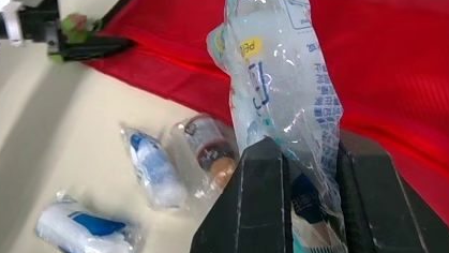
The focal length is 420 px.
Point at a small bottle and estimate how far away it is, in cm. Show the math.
Position in the image: (213, 152)
Edges: (197, 160), (226, 140)
Apparent size = sqrt((226 - 197)**2 + (160 - 140)**2) = 35 px
Real size ~ 2.7 cm
Distance = focal length * real size / apparent size = 420 * 2.7 / 35 = 32.4 cm
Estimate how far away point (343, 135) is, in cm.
8.7
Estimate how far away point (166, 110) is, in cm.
37.9
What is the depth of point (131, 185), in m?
0.351
